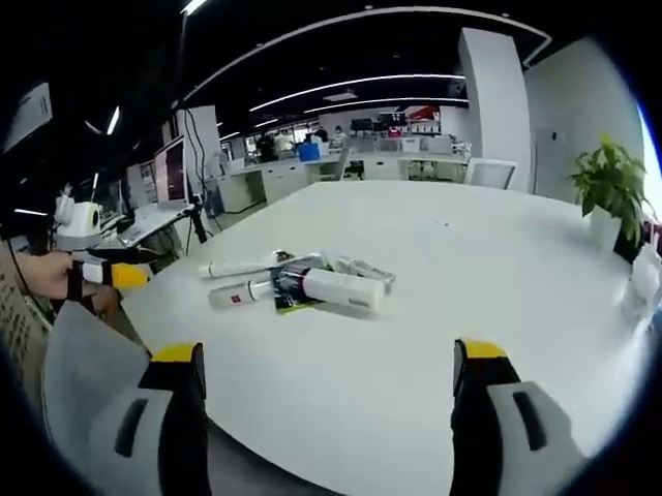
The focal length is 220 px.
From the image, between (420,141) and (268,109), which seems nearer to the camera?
(420,141)

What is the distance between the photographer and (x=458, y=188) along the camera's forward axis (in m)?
0.87

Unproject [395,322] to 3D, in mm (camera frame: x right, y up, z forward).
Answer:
(92, -103, 279)

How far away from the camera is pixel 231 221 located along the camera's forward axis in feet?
10.72

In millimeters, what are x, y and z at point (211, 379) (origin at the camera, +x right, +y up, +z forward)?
(-153, -172, 216)

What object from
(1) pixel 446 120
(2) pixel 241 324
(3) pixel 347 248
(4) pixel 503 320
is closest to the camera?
(4) pixel 503 320

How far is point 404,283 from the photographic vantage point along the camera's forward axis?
34.9cm

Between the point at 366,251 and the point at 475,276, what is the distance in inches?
9.18

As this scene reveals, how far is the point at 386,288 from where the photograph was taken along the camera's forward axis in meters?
0.33

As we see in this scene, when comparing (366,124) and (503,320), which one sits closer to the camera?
(503,320)

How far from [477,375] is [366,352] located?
19.6 centimetres

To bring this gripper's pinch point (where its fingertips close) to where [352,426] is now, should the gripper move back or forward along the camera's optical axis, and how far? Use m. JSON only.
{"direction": "forward", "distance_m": 0.032}

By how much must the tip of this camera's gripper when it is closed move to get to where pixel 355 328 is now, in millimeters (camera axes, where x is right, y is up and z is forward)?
(25, -54, 155)

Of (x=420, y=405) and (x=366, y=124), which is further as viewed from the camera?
(x=366, y=124)

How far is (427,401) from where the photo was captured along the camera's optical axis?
0.17 metres

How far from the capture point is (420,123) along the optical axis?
534.6cm

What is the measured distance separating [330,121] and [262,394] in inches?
263.21

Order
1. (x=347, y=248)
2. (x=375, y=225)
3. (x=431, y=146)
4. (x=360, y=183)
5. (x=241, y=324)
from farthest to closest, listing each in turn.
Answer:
(x=431, y=146) → (x=360, y=183) → (x=375, y=225) → (x=347, y=248) → (x=241, y=324)

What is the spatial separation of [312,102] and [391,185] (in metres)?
5.76

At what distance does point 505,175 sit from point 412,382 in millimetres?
1326

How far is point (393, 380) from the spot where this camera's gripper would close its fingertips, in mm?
132

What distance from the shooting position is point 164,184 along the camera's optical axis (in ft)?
2.08

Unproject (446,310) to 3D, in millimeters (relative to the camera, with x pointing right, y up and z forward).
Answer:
(172, -91, 277)

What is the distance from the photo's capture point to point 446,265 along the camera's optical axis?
0.37 m

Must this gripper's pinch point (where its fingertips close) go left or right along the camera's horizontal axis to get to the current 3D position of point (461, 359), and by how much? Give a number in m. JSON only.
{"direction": "right", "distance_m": 0.051}

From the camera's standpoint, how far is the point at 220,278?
442 millimetres

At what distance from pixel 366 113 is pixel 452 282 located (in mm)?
6711
